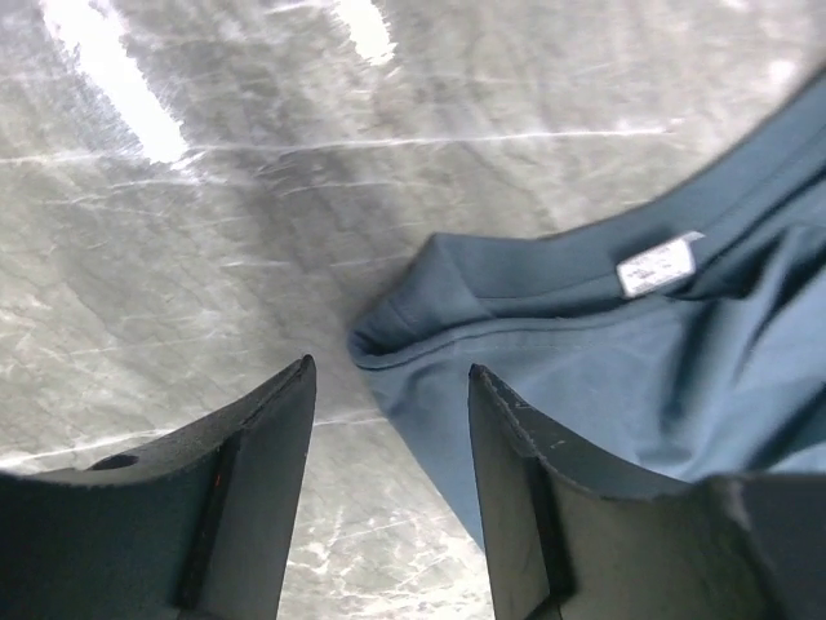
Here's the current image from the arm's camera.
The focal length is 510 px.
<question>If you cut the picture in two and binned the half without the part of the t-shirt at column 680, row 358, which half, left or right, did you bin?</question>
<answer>left</answer>
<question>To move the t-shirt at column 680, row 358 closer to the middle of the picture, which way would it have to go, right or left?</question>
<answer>left</answer>
